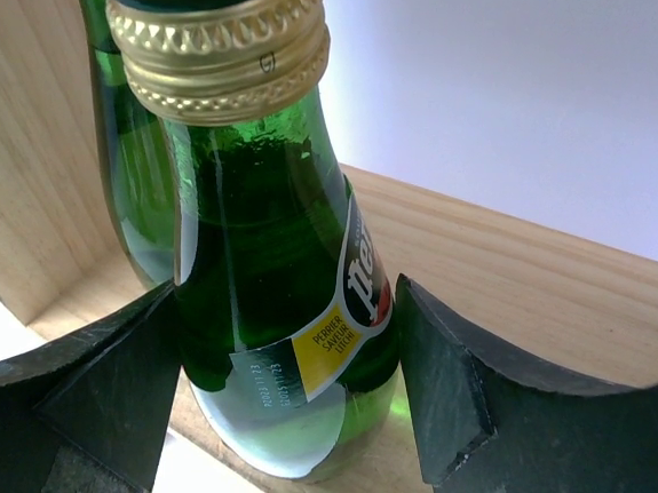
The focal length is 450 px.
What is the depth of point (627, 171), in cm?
21.8
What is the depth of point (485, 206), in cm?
26.5
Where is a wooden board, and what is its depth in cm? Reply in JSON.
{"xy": [581, 303], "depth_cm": 21.7}
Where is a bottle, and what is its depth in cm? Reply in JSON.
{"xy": [286, 341], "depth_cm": 10.1}
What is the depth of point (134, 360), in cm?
8.4
